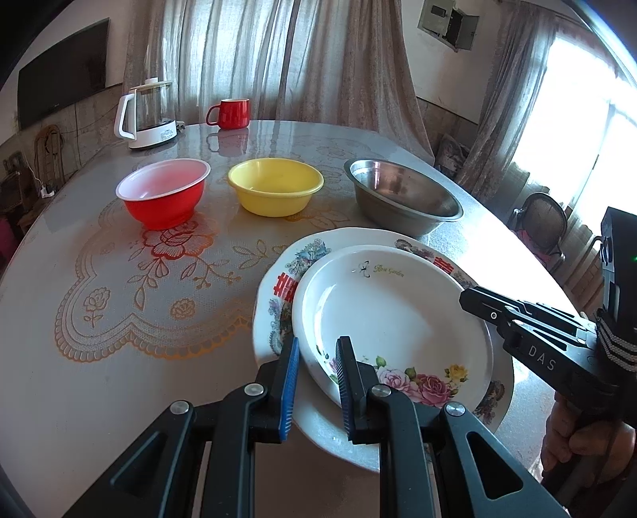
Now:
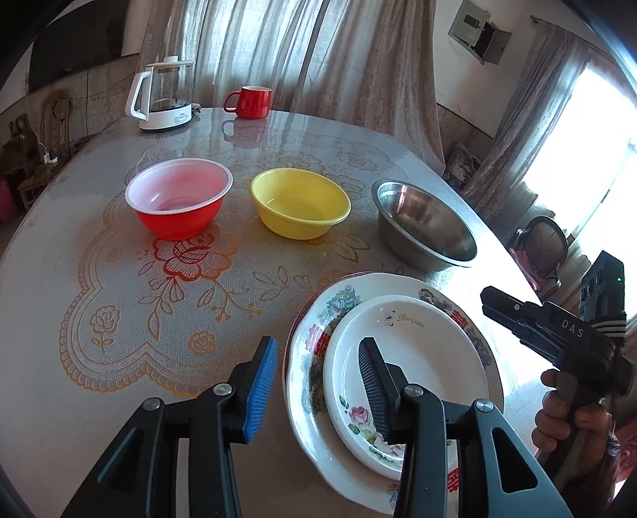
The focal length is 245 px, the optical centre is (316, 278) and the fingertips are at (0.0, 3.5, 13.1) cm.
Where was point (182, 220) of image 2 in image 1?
[165, 205]
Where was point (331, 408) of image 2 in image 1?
[306, 356]
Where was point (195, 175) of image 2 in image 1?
[176, 170]
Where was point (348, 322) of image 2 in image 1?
[318, 270]
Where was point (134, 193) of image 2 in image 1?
[123, 189]
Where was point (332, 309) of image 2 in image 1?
[301, 260]
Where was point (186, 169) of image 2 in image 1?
[169, 167]
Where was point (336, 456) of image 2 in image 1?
[313, 403]
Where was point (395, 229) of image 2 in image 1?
[369, 194]
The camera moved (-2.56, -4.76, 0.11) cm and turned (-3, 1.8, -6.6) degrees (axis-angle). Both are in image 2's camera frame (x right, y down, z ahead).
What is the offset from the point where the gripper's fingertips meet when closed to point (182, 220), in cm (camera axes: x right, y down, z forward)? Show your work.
In image 1: (165, 205)
Lens distortion: too large to triangulate
Estimated depth ≈ 19.0 cm
Right of the camera ≈ -11.9 cm
Down from the camera ≈ -5.1 cm
From the fingertips = (right, down, depth) - fingertips = (-11.9, -5.1, 19.0) - (0.0, 3.5, 13.1) = (-11.9, -8.6, 5.9) cm
Between the fingers? no
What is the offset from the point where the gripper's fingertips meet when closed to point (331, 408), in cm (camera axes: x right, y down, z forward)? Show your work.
In image 1: (306, 356)
Lens distortion: too large to triangulate
Estimated depth ≈ 12.9 cm
Right of the camera ≈ 0.9 cm
Down from the camera ≈ 7.6 cm
From the fingertips = (right, down, depth) - fingertips = (0.9, 7.6, 12.9) - (0.0, 3.5, 13.1) = (0.9, 4.1, -0.2) cm
Between the fingers? no
